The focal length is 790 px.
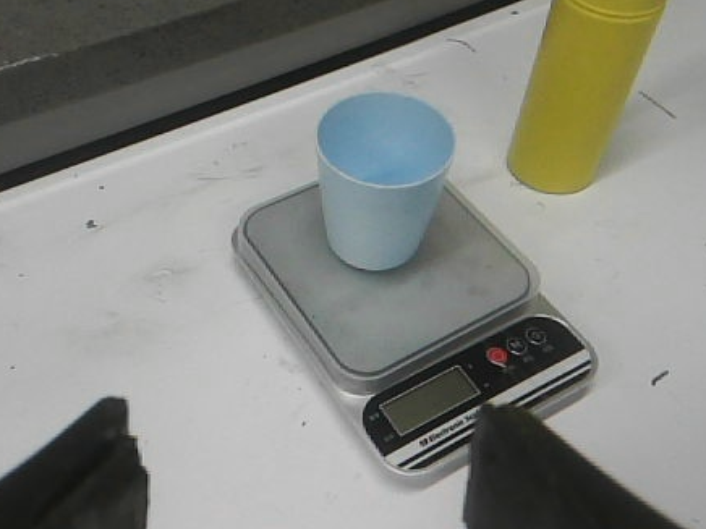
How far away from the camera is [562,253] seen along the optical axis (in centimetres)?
54.1

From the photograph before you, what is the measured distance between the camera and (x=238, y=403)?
45.1 centimetres

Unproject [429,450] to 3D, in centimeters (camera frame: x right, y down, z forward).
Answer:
(4.0, 9.8, 41.8)

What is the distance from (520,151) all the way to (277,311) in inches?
8.58

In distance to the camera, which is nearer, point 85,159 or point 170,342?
point 170,342

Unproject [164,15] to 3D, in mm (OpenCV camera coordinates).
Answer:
(-126, -167, 530)

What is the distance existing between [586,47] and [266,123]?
0.242 metres

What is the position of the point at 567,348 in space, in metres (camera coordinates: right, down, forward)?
(0.123, 0.049, 0.464)

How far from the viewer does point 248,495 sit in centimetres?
41.6

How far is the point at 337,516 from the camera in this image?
0.412 metres

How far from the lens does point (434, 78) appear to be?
65.9 centimetres

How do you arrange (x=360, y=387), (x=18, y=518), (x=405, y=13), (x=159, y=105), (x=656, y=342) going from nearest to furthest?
(x=18, y=518) < (x=360, y=387) < (x=656, y=342) < (x=159, y=105) < (x=405, y=13)

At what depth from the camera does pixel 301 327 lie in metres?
0.448

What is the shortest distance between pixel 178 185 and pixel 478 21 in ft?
1.058

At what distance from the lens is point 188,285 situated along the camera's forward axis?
1.655ft

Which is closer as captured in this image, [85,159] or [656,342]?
[656,342]

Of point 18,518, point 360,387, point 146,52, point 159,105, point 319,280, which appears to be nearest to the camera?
point 18,518

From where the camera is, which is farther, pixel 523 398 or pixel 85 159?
pixel 85 159

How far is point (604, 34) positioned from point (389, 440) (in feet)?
0.872

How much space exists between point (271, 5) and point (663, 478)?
1.300 feet

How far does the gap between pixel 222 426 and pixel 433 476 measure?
0.390ft

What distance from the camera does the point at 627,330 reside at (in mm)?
502

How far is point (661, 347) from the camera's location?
0.495 metres
